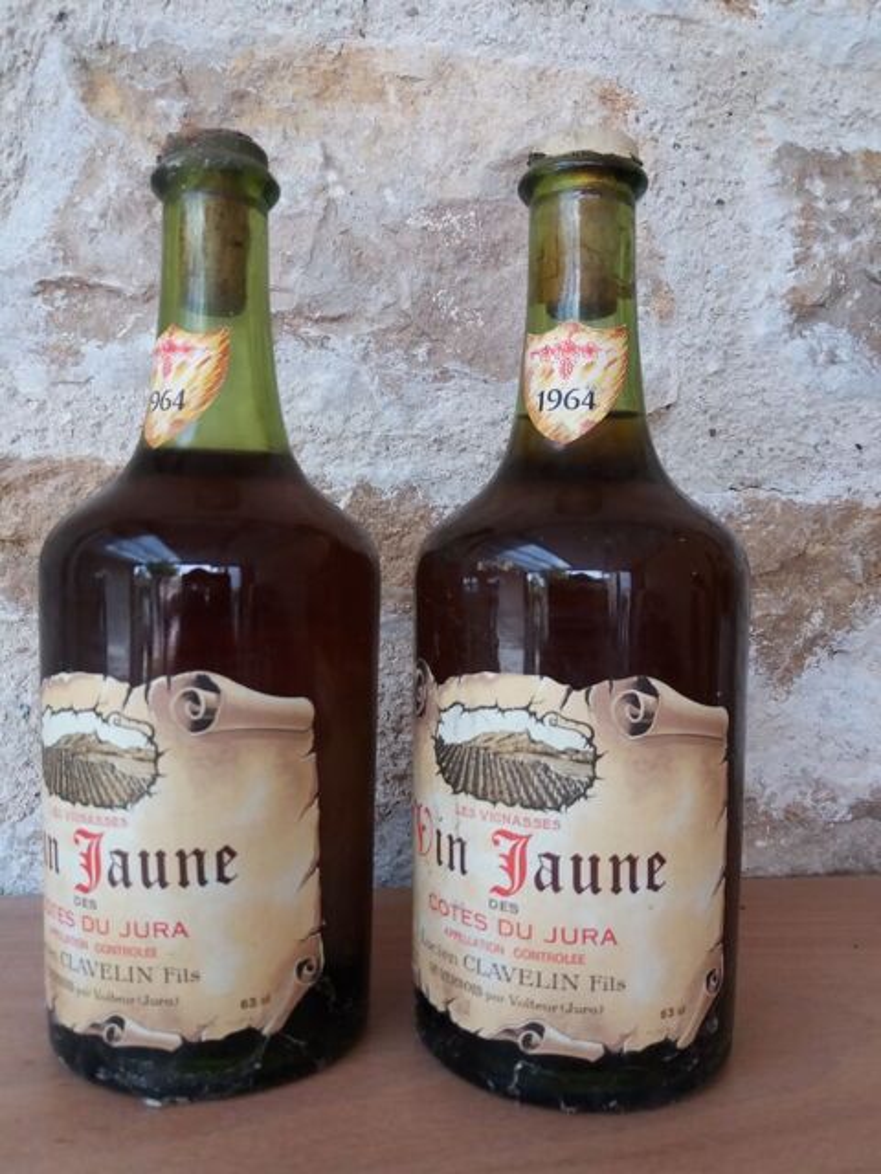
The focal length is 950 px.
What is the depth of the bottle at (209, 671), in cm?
26.5
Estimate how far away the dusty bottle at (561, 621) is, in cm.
26.3
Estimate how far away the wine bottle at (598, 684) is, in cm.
26.3
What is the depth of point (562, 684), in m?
0.22
